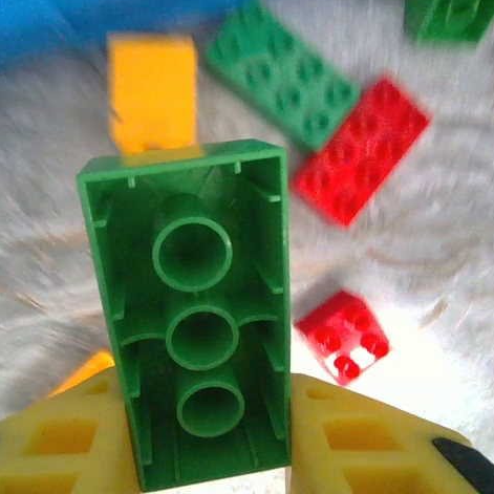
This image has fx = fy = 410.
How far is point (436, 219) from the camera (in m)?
0.21
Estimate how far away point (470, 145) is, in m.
0.20
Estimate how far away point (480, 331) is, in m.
0.21
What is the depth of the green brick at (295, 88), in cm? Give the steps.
Real size ≈ 6.4 cm
Opposite edges: (222, 27), (339, 125)
Apparent size = √((339 - 222)² + (125 - 27)²) = 153 px
Distance = focal length × real size / apparent size = 410 × 6.4 / 153 = 17.2 cm
